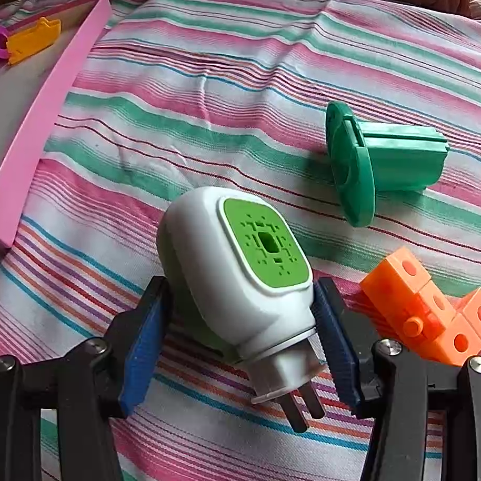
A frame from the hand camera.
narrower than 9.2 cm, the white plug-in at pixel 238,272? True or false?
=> true
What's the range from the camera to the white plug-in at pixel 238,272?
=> roughly 9.2 cm
